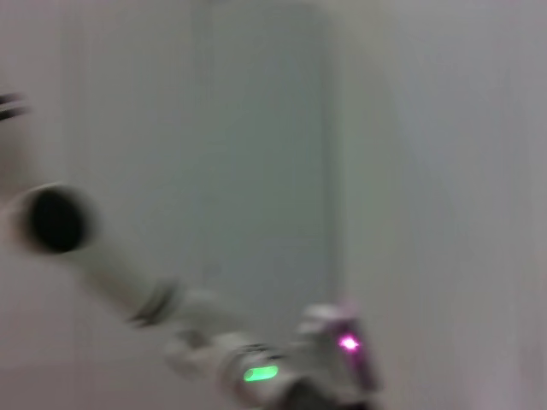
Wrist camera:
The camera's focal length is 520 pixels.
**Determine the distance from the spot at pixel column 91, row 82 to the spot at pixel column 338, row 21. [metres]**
0.747

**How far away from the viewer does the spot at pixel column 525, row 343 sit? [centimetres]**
75.8

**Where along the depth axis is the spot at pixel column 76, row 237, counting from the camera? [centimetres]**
47.6

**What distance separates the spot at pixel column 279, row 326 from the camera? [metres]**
1.520

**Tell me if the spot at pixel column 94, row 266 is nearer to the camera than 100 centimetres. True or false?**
True

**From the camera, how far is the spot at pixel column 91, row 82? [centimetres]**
149.8

